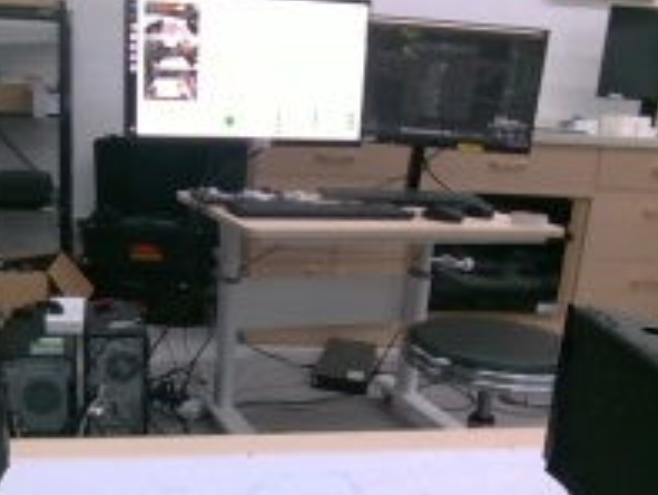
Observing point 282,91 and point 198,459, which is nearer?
point 198,459

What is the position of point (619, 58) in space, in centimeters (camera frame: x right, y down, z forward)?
(116.4, -76.3, 327.4)

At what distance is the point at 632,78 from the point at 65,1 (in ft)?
7.611

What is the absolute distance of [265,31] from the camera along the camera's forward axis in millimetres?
1796

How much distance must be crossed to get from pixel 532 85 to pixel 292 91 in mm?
657

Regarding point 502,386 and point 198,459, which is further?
point 502,386

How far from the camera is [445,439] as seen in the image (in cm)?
59.0

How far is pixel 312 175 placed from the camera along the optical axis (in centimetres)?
268.1

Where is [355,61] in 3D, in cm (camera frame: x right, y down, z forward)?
(5.7, -46.2, 190.0)

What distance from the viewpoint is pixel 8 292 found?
232.3 centimetres

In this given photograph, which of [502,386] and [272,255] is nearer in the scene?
[502,386]

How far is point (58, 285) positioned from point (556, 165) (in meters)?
1.882

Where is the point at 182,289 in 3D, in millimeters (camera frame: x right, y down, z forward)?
(-589, 166, 2842)

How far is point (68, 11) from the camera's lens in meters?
2.733

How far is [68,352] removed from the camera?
4.842 ft

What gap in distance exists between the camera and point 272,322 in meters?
2.003

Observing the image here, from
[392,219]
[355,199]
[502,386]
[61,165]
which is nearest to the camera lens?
[502,386]

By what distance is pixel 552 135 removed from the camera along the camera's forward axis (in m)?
2.934

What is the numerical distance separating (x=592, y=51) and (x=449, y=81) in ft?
5.517

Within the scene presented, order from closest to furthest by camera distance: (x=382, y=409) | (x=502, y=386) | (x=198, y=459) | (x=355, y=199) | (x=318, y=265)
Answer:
(x=198, y=459) → (x=502, y=386) → (x=355, y=199) → (x=382, y=409) → (x=318, y=265)

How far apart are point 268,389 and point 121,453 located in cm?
188.8

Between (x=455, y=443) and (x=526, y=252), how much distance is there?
2478 mm

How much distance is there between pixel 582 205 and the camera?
9.706ft
